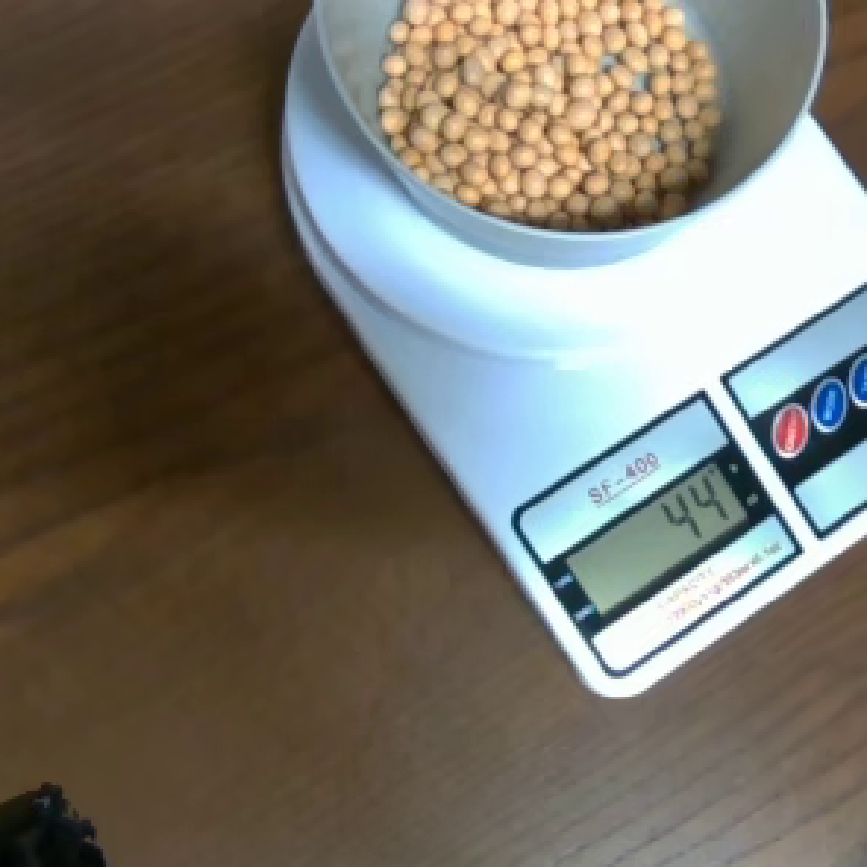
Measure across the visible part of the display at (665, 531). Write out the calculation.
True size ~ 5.1 cm
Edges: (584, 586), (730, 488)
Size in the image = sqrt((730 - 584)**2 + (586 - 488)**2) = 176 px
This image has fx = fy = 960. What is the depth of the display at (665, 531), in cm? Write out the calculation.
Distance from the camera = focal length * true size / size in the image = 960 * 5.1 / 176 = 27.8 cm
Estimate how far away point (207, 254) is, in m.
0.287
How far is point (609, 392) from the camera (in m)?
0.270
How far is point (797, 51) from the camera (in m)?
0.230
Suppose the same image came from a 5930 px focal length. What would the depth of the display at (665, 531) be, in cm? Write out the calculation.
Distance from the camera = focal length * true size / size in the image = 5930 * 5.1 / 176 = 171.8 cm
